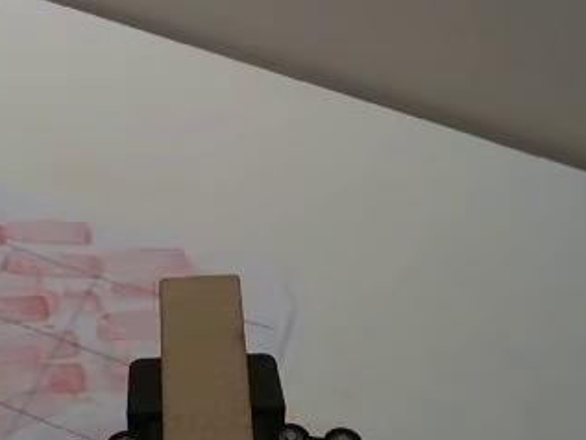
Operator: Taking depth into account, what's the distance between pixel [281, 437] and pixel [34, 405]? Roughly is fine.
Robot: 15 cm
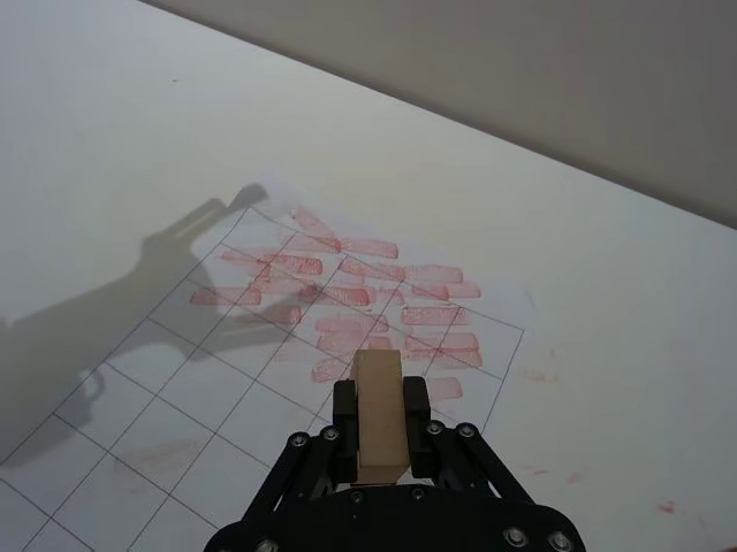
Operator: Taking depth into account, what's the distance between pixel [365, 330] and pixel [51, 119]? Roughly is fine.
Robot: 31 cm
